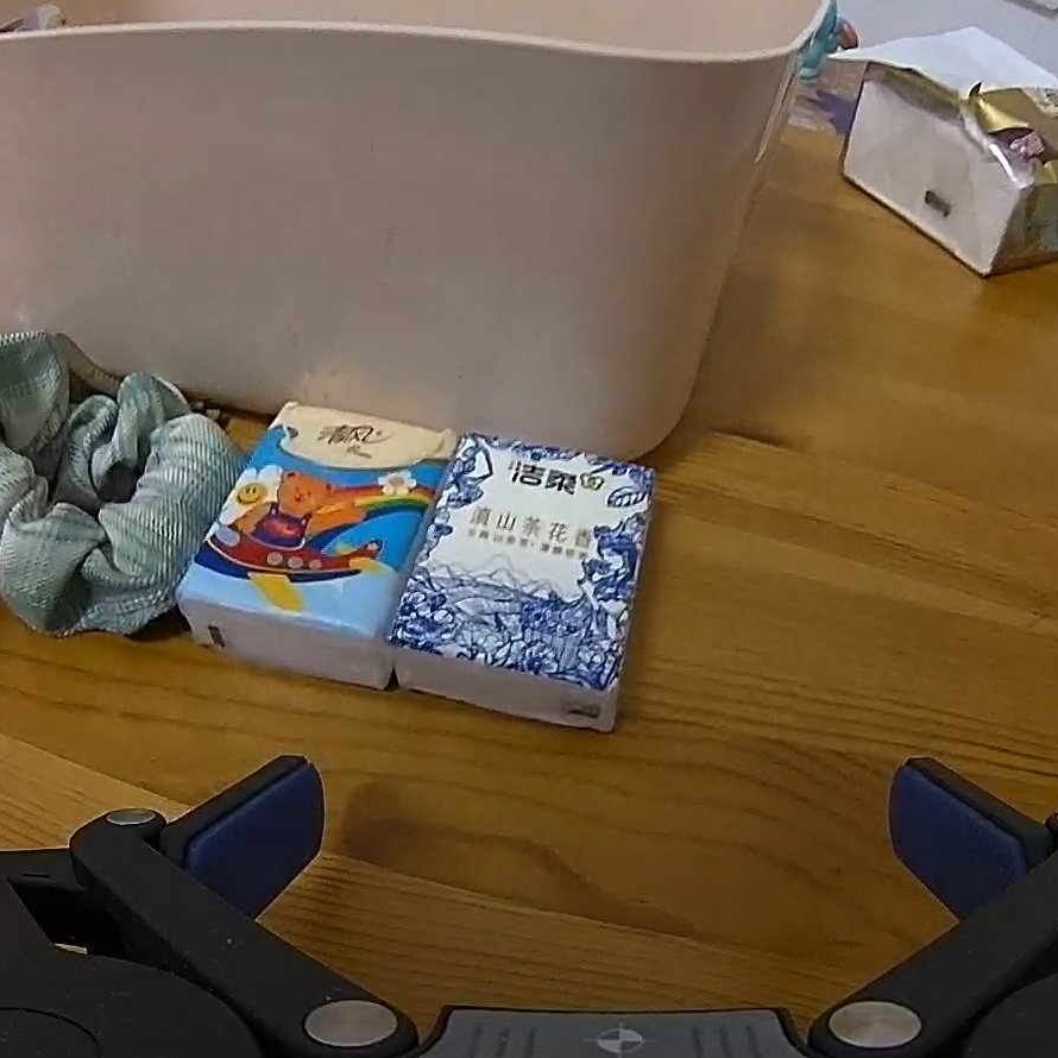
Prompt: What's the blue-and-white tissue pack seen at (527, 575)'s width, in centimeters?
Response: roughly 4.7 cm

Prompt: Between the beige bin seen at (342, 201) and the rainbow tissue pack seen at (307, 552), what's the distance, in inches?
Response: roughly 2.9 in

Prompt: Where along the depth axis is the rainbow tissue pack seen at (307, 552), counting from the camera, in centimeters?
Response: roughly 18.2 cm

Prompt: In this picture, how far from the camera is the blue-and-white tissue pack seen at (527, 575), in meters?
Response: roughly 0.186 m

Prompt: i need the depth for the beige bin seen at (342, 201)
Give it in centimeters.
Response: roughly 16.6 cm

